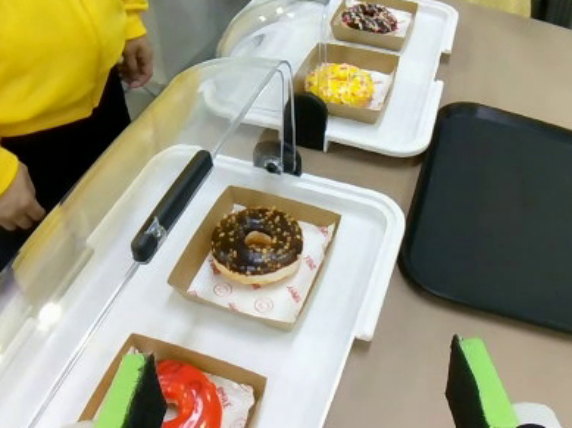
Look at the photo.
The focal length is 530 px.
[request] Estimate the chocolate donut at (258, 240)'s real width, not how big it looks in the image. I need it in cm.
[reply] About 8.9 centimeters, judging by the image.
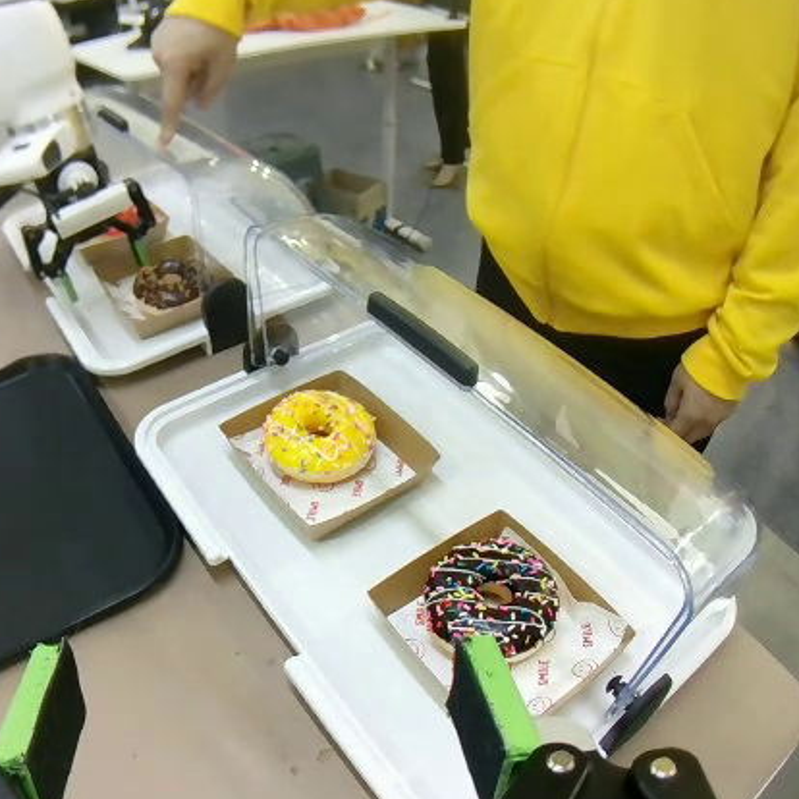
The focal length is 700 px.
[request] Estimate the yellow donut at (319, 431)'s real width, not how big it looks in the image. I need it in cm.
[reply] About 9.0 centimeters, judging by the image.
